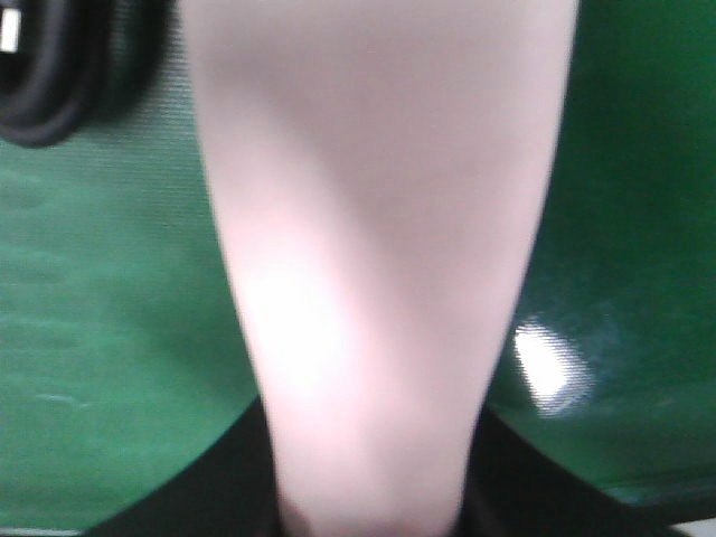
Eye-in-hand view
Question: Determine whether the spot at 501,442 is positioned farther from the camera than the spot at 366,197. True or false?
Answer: true

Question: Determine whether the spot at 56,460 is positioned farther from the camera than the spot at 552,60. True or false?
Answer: true

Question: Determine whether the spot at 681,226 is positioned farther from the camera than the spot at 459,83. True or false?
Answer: true

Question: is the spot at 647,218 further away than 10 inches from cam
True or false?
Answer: false

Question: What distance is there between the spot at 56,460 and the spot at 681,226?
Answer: 7.7 inches

